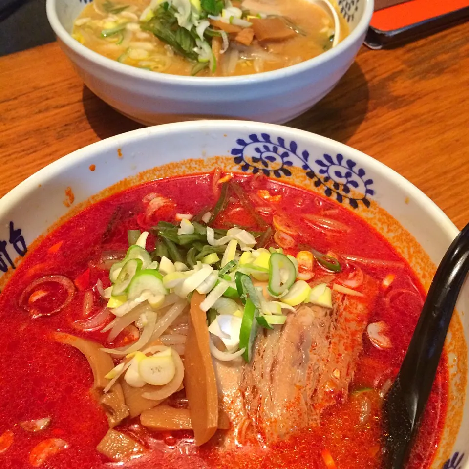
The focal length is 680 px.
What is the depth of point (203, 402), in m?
0.240
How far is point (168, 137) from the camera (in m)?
0.311
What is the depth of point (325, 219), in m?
0.310
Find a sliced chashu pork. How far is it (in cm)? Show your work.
Position in the image: (306, 364)
Endpoints: (254, 425), (373, 280)
Size in pixels = √((373 - 254)² + (425 - 280)²) = 188 px
Actual size ≈ 7.3 cm
Depth = focal length × actual size / size in pixels = 680 × 7.3 / 188 = 26.4 cm
